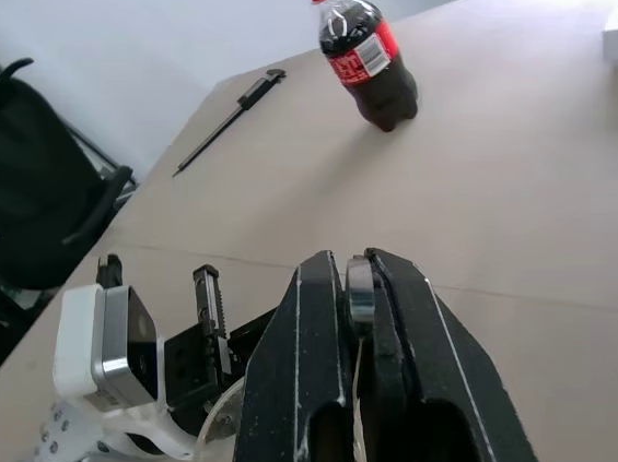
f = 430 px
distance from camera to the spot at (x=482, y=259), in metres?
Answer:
Approximately 0.266 m.
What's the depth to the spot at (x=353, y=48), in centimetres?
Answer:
It's roughly 34.5 cm from the lens.
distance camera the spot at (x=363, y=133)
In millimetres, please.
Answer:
Around 428 mm.
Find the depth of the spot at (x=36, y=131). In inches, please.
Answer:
Its depth is about 36.7 in.
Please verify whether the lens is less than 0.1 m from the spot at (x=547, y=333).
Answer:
No.
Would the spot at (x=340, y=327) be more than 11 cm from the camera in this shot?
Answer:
No.
